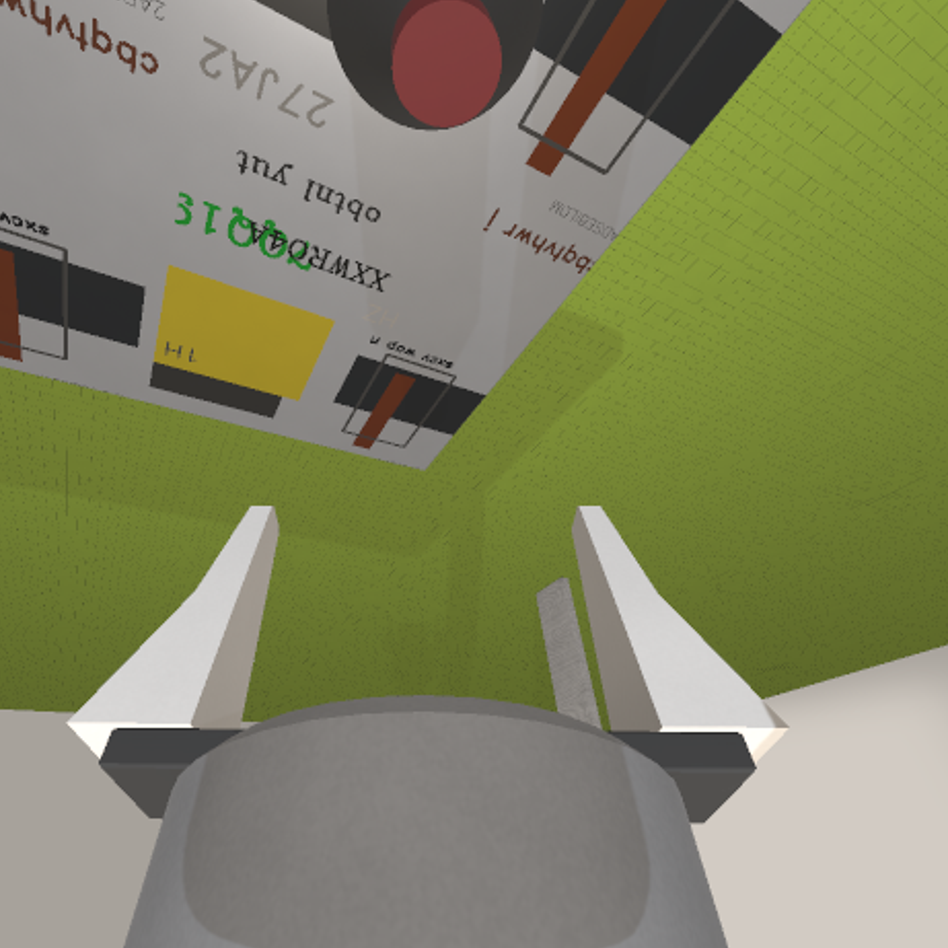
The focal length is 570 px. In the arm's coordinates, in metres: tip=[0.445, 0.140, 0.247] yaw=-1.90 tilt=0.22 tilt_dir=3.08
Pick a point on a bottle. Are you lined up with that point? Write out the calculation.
Bottle: pixel (434, 40)
Going straight down, the gripper lands at: (395, 94)
Error right in the image ≈ 0.009 m
Error up in the image ≈ 0.066 m
Image right, in the arm's axes = (cos(yaw), sin(yaw)) = (cos(-1.90), sin(-1.90)) = (-0.323, -0.946)
Image up, in the arm's axes = (-sin(yaw), cos(yaw)) = (0.946, -0.323)
Move = error right × image right + error up × image up = 0.009 × (-0.323, -0.946) + 0.066 × (0.946, -0.323) = (0.060, -0.030) m
Target = tip + move = (0.445, 0.140) + (0.060, -0.030) = (0.505, 0.110) m
Distance to move = √(0.060² + (-0.030)²) = 0.067 m
Lined up (within 0.02 m)? 0.067 ≥ 0.02, so no
